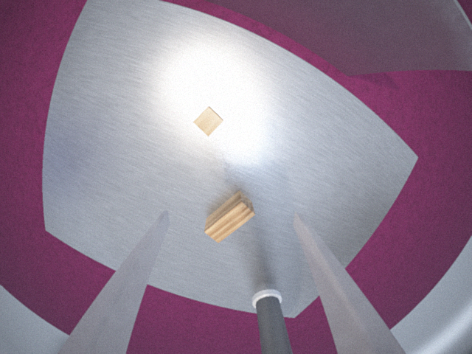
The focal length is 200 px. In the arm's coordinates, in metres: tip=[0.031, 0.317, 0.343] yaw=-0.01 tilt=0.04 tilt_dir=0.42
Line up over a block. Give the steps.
Block: at (208, 121)
Where the gripper would land: (227, 136)
Gap right in the image ≈ -0.031 m
Gap up in the image ≈ 0.032 m
Image right, in the arm's axes = (cos(yaw), sin(yaw)) = (cos(-0.01), sin(-0.01)) = (1.000, -0.010)
Image up, in the arm's axes = (-sin(yaw), cos(yaw)) = (0.010, 1.000)
Move = gap right · image right + gap up · image up = -0.031 · (1.000, -0.010) + 0.032 · (0.010, 1.000) = (-0.031, 0.032) m
Target = tip + move = (0.031, 0.317) + (-0.031, 0.032) = (0.000, 0.349) m
Distance to move = √((-0.031)² + 0.032²) = 0.045 m
Lined up before moving (within 0.02 m)? 0.045 ≥ 0.02, so no
